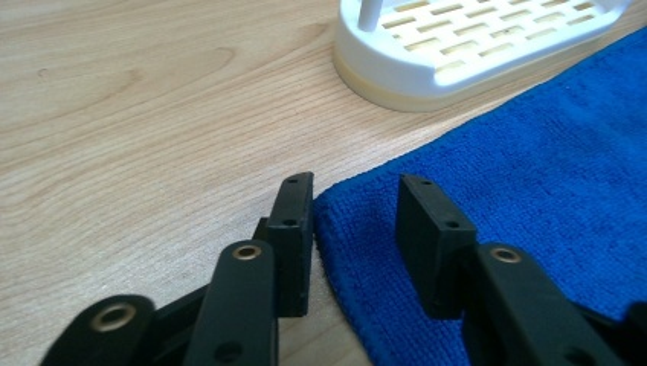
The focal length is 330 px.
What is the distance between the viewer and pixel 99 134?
12.4 centimetres

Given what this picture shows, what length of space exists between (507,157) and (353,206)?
76 mm

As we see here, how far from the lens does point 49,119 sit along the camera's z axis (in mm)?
125

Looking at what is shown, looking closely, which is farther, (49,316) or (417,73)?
(417,73)

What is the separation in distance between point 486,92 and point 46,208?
0.182 m

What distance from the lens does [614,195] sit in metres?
0.131

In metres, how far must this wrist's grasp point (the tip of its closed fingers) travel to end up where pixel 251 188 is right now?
0.037

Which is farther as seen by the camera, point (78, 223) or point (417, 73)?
point (417, 73)

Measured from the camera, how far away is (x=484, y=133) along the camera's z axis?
140mm

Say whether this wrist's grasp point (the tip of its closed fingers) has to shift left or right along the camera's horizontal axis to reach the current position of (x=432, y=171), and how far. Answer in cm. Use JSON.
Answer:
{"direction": "right", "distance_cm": 2.8}

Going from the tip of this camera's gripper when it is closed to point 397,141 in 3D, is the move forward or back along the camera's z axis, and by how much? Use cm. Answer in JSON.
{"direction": "forward", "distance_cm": 2.4}

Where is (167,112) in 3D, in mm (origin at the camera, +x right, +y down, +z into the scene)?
(-63, -29, 133)

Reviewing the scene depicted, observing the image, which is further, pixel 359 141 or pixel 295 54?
pixel 295 54

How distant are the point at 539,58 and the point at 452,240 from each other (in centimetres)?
13.9

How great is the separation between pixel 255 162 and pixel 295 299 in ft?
0.206

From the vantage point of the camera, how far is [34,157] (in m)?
0.116

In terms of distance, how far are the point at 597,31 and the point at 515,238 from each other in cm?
13.4

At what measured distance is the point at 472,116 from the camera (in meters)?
0.149

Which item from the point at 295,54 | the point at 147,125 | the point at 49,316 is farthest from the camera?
the point at 295,54

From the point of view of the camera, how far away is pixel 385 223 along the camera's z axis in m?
0.102

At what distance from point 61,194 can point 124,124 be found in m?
0.033

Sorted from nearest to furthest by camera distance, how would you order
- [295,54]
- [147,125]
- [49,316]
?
[49,316], [147,125], [295,54]

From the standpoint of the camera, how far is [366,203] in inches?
4.22

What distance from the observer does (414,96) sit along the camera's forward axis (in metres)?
0.139

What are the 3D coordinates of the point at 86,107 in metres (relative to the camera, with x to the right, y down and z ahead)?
(-0.094, -0.030, 0.130)

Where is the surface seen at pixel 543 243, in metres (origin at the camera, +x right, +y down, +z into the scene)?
(0.078, 0.021, 0.117)

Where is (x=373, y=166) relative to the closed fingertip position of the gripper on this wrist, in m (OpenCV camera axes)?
(0.010, -0.014, 0.016)
